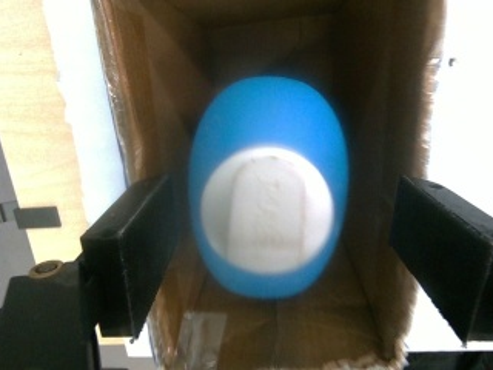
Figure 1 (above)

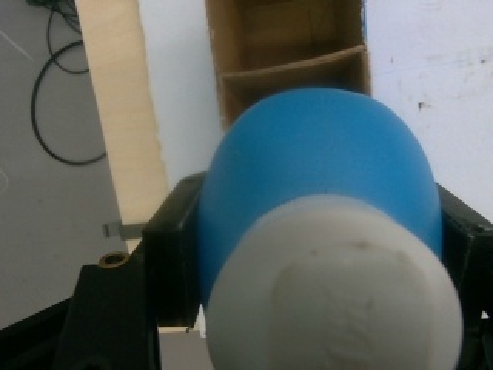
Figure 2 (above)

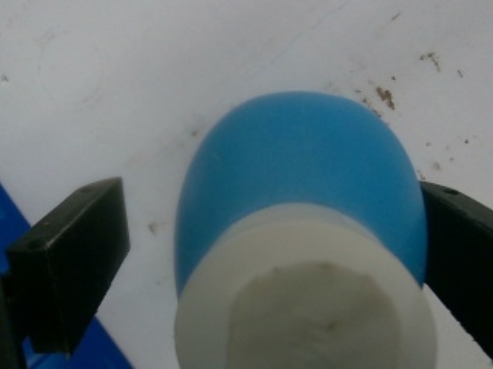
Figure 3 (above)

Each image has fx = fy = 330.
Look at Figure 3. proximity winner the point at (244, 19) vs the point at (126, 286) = point at (244, 19)
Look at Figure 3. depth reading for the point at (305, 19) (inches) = 8.2
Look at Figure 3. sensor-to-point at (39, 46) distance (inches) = 9.0
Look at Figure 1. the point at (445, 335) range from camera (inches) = 11.8
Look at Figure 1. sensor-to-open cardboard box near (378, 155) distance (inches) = 5.3
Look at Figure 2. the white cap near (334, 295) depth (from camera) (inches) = 2.1
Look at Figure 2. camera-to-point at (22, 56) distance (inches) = 38.0
